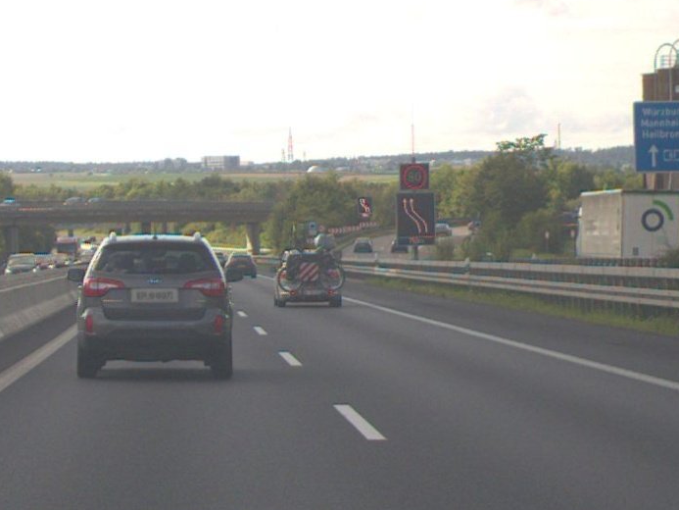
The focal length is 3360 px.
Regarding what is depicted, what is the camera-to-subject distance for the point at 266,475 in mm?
22556

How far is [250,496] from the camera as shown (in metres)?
20.4

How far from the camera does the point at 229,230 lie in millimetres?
38460

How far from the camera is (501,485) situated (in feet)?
70.3

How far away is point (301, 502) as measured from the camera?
20.0 metres

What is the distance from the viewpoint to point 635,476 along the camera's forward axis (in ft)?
73.4

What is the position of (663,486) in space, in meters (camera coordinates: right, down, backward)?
(2.05, 1.45, -21.30)

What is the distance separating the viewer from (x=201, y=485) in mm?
21431

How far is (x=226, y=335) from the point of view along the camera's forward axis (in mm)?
37812

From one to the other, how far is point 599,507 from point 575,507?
14cm

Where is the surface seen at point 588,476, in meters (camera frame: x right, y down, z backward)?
(1.66, 1.46, -22.50)

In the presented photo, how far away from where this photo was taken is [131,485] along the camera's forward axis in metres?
21.4

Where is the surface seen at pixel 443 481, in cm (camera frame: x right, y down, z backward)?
(67, 146, -2184)
